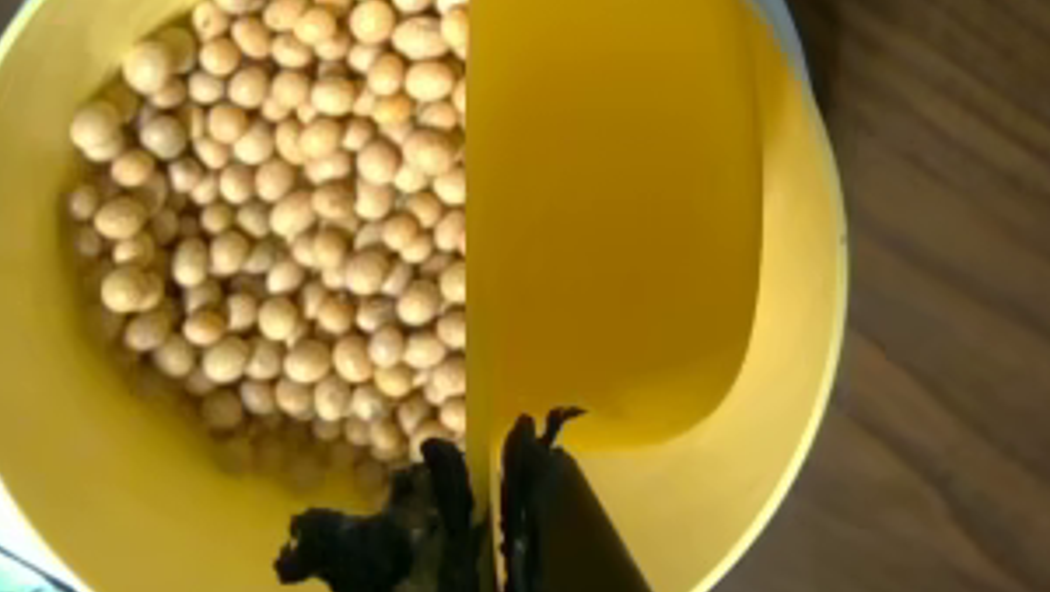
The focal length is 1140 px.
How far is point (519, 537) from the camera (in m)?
0.08
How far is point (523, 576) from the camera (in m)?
0.07
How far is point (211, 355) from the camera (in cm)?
18.1
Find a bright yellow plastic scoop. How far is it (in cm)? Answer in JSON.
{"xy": [610, 78], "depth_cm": 11.8}
